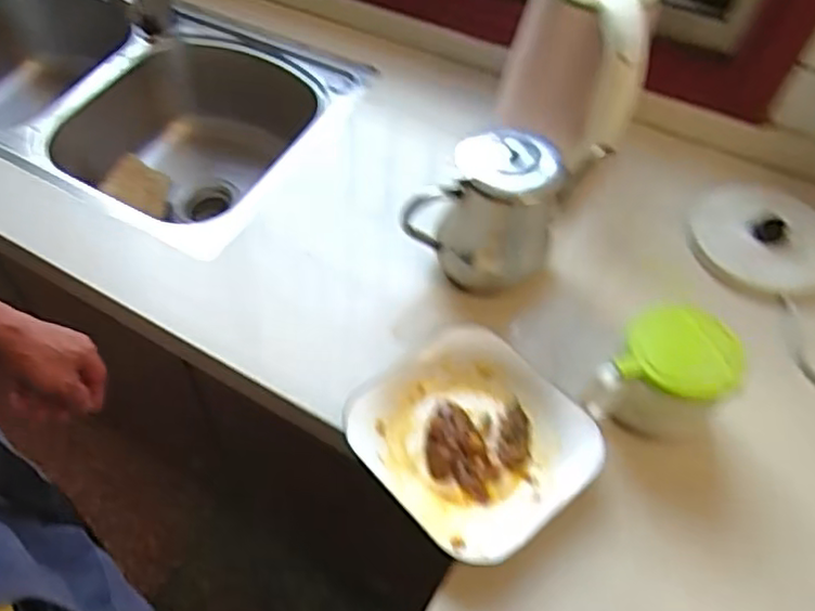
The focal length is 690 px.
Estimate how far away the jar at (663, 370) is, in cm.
61.9
